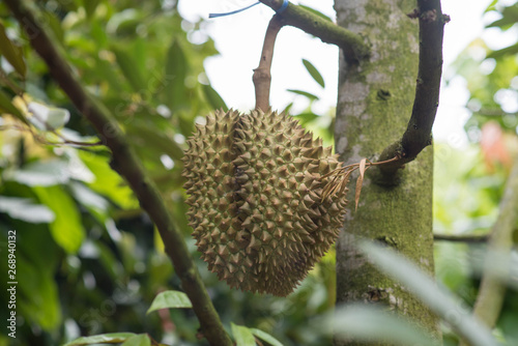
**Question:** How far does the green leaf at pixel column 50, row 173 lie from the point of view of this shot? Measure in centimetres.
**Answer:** That's 116.6 cm.

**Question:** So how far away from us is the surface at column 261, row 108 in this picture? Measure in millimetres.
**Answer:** Roughly 785 mm.

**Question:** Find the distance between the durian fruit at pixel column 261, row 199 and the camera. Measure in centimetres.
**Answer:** Depth: 74.3 cm.

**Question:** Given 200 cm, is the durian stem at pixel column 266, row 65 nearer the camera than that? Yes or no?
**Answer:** yes

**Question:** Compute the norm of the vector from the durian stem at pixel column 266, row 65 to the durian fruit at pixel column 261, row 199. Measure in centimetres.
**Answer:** I get 15.7 cm.

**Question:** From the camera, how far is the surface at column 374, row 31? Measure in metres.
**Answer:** About 0.856 m.

